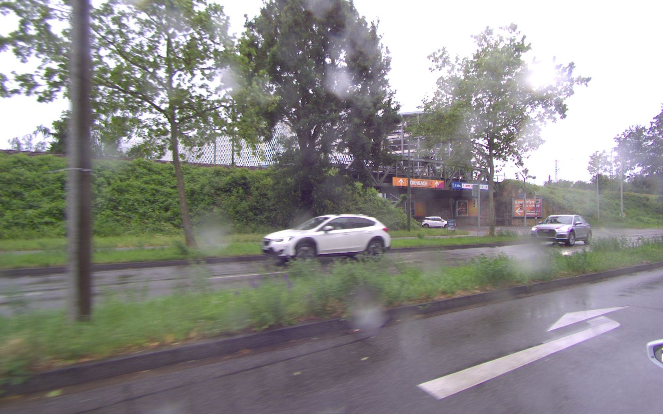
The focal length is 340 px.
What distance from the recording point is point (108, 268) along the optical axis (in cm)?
966

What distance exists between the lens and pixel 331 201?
3085cm

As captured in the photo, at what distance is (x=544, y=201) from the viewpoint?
49929mm

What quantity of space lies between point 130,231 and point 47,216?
14.4ft

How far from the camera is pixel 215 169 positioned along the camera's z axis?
3036 centimetres

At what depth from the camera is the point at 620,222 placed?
46968 mm

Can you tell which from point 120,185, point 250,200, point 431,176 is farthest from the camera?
point 431,176

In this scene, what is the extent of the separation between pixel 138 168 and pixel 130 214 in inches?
220

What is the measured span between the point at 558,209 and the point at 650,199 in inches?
1589

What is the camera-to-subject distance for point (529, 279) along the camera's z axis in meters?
5.97

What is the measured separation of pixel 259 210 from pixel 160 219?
749cm

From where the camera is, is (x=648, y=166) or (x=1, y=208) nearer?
(x=1, y=208)

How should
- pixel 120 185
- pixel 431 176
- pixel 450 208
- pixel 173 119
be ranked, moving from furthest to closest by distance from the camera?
pixel 450 208 → pixel 431 176 → pixel 120 185 → pixel 173 119

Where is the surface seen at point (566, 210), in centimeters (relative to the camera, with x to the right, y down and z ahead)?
(3316, 10, 4858)

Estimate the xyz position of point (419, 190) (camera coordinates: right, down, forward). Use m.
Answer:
(13.92, -3.04, 55.40)

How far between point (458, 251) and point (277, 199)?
19.6 meters

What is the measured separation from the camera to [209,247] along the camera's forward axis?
11830mm

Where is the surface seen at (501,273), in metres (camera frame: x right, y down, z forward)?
(3.07, 1.12, 6.22)

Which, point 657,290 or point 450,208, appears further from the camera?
point 450,208

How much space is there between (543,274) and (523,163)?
63.6ft

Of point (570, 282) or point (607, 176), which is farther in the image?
point (607, 176)

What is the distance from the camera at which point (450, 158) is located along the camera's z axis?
24.4m

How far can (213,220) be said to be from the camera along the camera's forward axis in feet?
79.6
